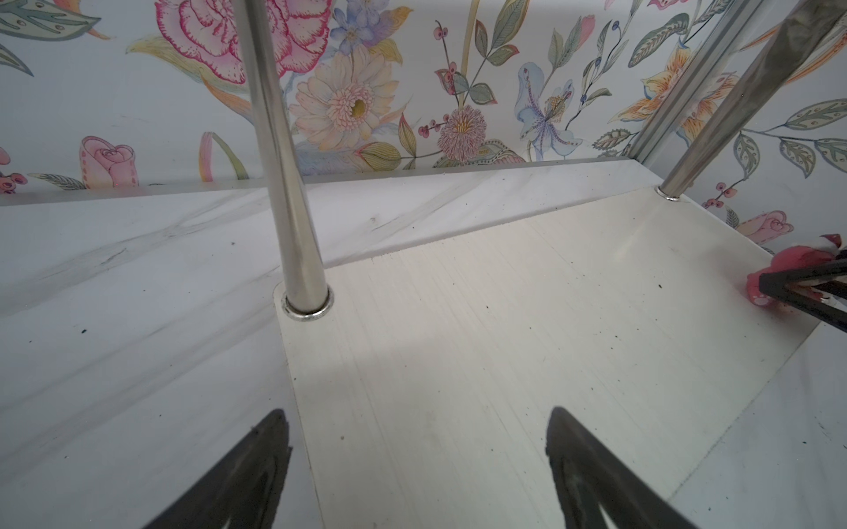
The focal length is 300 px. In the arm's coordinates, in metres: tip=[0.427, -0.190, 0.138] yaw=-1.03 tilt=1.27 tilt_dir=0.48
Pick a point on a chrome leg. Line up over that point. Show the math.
Chrome leg: pixel (294, 183)
Where the gripper would land: (392, 477)
Error right in the picture ≈ -0.058 m
Error up in the picture ≈ 0.084 m
Picture right, in the arm's axes = (cos(yaw), sin(yaw)) = (cos(-1.03), sin(-1.03)) = (0.515, -0.857)
Picture up, in the arm's axes = (-sin(yaw), cos(yaw)) = (0.857, 0.515)
Move = error right · picture right + error up · picture up = -0.058 · (0.515, -0.857) + 0.084 · (0.857, 0.515) = (0.042, 0.093) m
Goal = tip + move = (0.427, -0.190) + (0.042, 0.093) = (0.469, -0.097) m
Length of the move = √(0.042² + 0.093²) = 0.102 m
Lined up before moving (within 0.02 m)? 0.102 ≥ 0.02, so no
